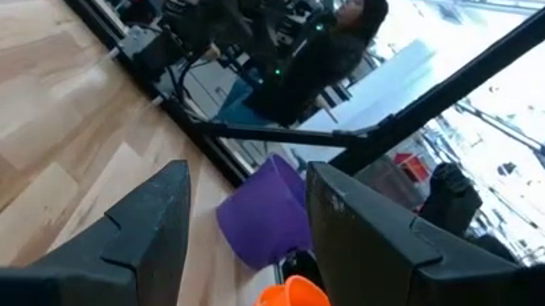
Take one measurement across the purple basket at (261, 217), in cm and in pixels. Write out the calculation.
True span ≈ 12.0 cm
Edges: (240, 186), (301, 249)
Span in the image = √((301 − 240)² + (249 − 186)²) = 88 px
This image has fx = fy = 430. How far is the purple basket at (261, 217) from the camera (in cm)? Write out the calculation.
Depth = focal length × true span / span in the image = 430 × 12.0 / 88 = 58.6 cm
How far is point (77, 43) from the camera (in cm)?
64.0
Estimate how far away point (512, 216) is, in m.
4.35
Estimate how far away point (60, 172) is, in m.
0.40
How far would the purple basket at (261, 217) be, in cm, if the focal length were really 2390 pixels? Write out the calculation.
Depth = focal length × true span / span in the image = 2390 × 12.0 / 88 = 325.9 cm
